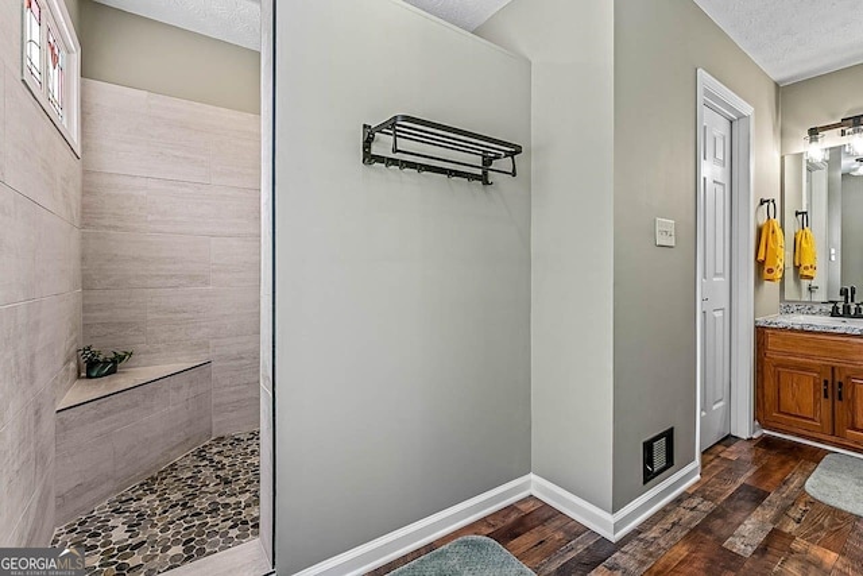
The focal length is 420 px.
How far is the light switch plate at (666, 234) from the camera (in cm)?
209.4
